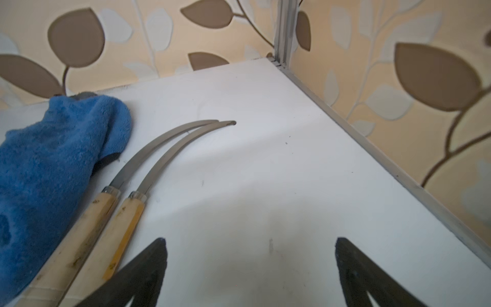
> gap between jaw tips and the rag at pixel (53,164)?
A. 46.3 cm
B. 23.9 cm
B
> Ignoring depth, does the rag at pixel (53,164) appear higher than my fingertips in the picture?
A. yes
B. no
A
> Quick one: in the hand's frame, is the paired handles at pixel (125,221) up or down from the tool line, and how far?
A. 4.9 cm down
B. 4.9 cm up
A
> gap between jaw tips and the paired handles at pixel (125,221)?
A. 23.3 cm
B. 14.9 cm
B
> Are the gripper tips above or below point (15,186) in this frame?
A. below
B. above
A
